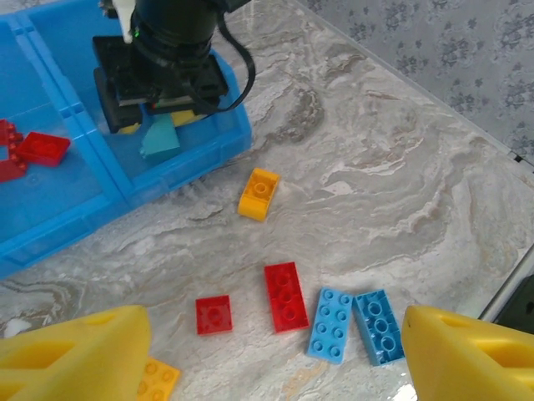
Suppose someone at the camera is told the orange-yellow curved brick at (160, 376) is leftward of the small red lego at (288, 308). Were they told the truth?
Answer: yes
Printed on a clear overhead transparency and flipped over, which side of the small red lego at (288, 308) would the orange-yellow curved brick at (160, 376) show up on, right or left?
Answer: right
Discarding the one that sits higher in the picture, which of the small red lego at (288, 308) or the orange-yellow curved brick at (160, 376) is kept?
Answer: the orange-yellow curved brick
